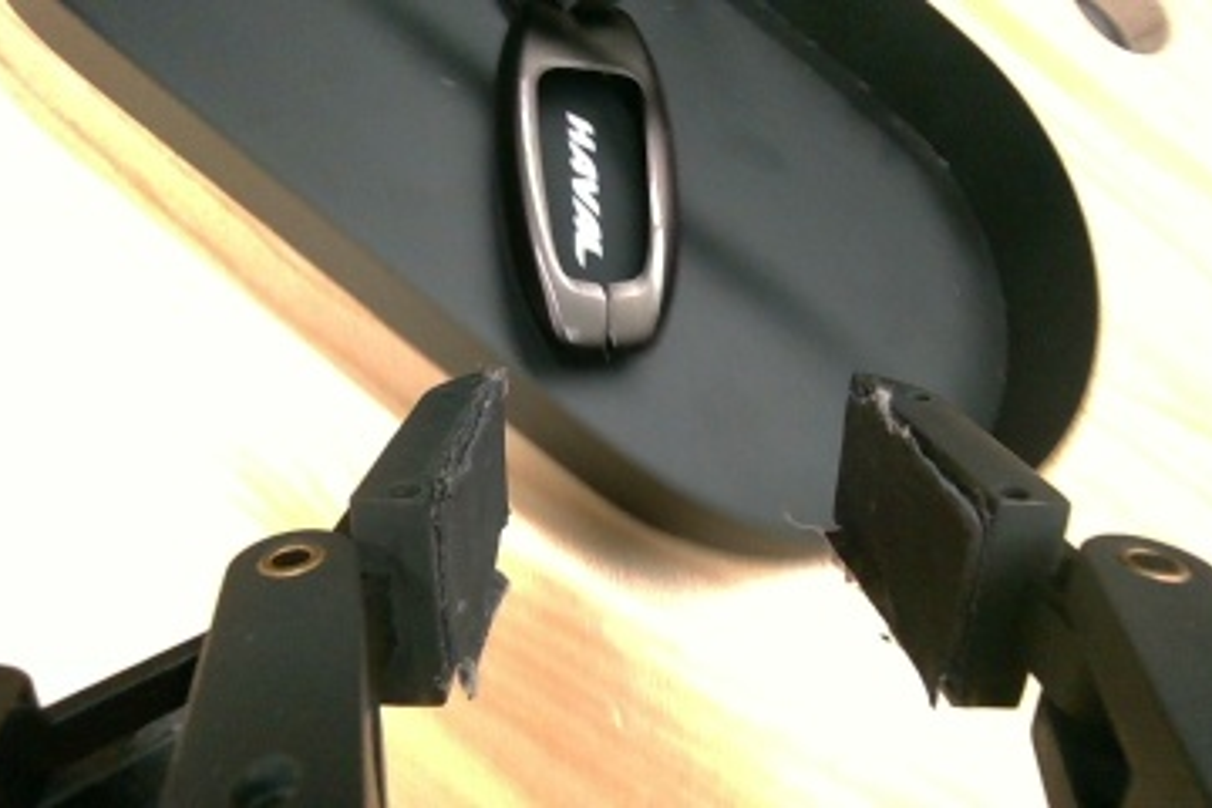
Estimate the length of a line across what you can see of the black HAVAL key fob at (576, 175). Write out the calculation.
True span ≈ 3.9 cm
Opposite edges: (502, 180), (670, 170)
Span in pixels = sqrt((670 - 502)^2 + (180 - 170)^2) = 168 px
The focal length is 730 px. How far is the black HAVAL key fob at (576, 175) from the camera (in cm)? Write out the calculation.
Depth = focal length * true span / span in pixels = 730 * 3.9 / 168 = 16.9 cm
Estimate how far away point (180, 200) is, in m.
0.16
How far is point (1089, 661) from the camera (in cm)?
5.9
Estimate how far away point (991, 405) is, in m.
0.19
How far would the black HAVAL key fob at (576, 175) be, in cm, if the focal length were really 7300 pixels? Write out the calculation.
Depth = focal length * true span / span in pixels = 7300 * 3.9 / 168 = 169.5 cm
